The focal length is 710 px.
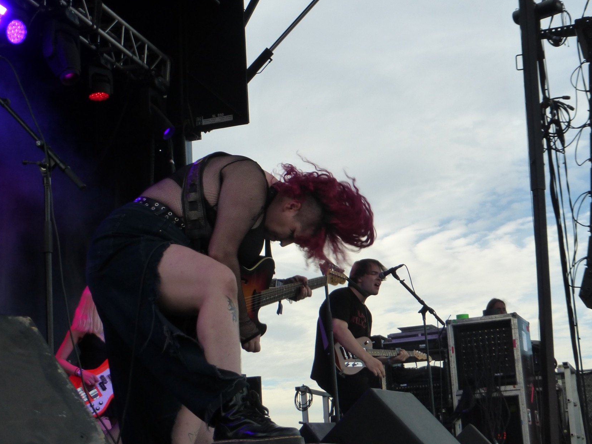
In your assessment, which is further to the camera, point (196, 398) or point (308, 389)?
point (308, 389)

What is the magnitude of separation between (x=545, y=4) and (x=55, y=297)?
3678 mm

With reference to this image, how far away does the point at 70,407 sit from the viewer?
3.72 feet

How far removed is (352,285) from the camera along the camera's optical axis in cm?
514

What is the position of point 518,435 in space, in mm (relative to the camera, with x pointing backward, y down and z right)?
(-5766, 1718, 1785)

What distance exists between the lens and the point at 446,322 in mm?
6191

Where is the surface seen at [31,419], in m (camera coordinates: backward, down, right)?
(-1.05, 0.29, -0.39)

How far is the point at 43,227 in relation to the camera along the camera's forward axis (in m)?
3.58

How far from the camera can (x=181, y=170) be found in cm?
229

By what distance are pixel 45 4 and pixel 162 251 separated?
290cm

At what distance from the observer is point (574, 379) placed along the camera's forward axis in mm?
6162

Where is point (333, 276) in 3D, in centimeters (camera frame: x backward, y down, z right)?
(-477, 36, 25)

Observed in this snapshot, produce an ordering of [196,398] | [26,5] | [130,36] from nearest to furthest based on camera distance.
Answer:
[196,398]
[26,5]
[130,36]

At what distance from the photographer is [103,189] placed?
5448 mm

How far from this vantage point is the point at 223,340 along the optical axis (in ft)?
6.26

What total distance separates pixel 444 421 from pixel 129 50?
382 centimetres

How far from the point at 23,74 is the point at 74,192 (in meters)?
0.90

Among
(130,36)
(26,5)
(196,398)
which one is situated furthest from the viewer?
(130,36)

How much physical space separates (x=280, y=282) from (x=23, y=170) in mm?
2001

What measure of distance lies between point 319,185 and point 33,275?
2992 mm

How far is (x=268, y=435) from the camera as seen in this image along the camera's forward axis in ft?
5.51

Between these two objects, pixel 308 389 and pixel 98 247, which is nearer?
pixel 98 247
